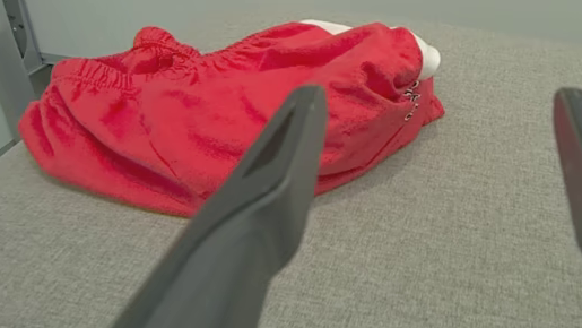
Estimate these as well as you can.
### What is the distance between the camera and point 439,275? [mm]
248 mm.

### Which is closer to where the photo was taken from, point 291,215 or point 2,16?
Point 291,215.

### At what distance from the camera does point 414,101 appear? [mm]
303 mm.

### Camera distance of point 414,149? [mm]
314 mm.

